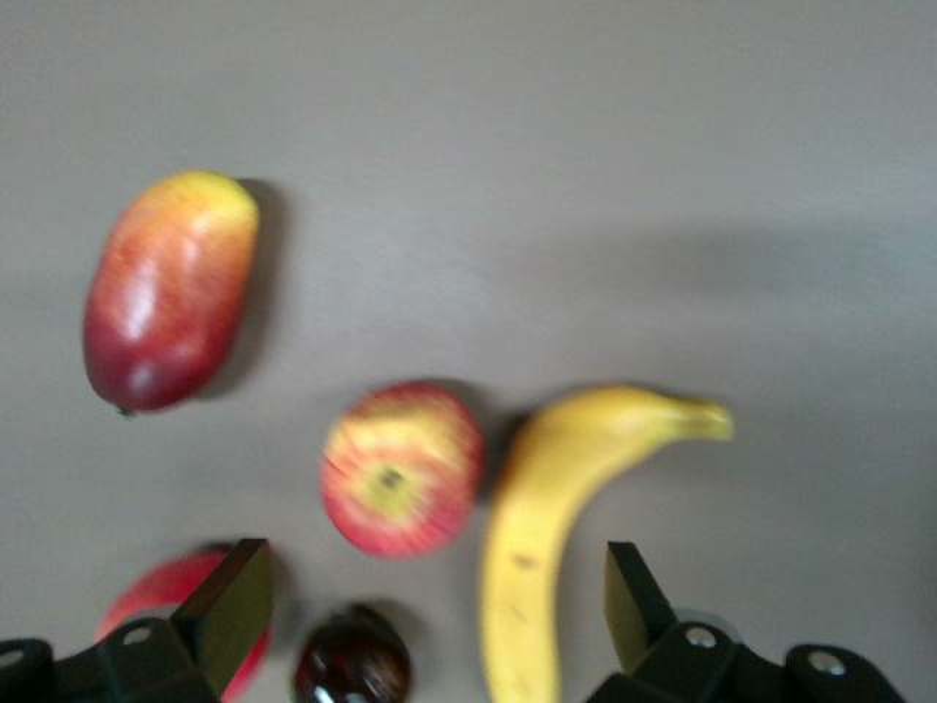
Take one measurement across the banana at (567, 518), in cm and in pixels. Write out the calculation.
Actual span ≈ 14.9 cm
Endpoints: (481, 653), (650, 392)
Apparent span = √((650 − 481)² + (653 − 392)²) = 311 px
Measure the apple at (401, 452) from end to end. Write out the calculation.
Actual span ≈ 7.6 cm
Endpoints: (401, 384), (401, 557)
Apparent span = 557 − 384 = 173 px
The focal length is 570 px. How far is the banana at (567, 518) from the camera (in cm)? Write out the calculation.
Depth = focal length × actual span ÷ apparent span = 570 × 14.9 ÷ 311 = 27.3 cm
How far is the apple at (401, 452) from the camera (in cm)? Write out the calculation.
Depth = focal length × actual span ÷ apparent span = 570 × 7.6 ÷ 173 = 25.0 cm
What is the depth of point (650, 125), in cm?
25.7
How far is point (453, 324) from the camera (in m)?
0.283
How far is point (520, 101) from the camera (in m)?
0.264
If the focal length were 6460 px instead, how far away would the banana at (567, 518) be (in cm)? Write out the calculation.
Depth = focal length × actual span ÷ apparent span = 6460 × 14.9 ÷ 311 = 309.5 cm
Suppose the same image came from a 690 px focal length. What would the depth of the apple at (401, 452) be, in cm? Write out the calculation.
Depth = focal length × actual span ÷ apparent span = 690 × 7.6 ÷ 173 = 30.3 cm
